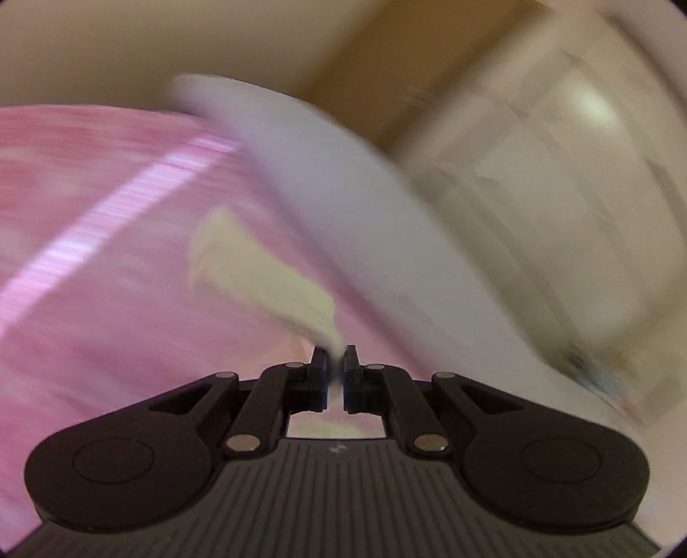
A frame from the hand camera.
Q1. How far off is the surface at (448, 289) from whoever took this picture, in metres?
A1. It's 0.61 m away.

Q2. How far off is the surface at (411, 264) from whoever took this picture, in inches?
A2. Its depth is about 23 in.

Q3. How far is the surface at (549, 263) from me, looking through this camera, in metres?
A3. 1.67 m from the camera.

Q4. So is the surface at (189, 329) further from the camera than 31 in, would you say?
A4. No.

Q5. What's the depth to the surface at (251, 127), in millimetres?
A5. Roughly 561 mm.

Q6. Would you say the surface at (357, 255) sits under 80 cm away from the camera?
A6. Yes.

